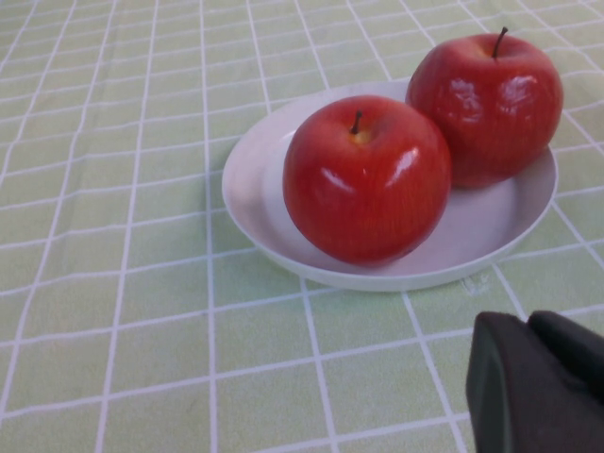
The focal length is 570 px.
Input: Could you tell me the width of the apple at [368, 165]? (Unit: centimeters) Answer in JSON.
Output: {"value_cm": 7.7}
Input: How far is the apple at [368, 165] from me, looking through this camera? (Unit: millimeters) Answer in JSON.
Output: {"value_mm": 245}
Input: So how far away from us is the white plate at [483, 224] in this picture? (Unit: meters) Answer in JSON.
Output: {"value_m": 0.309}
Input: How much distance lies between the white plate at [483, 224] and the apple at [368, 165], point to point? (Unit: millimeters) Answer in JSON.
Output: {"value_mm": 98}
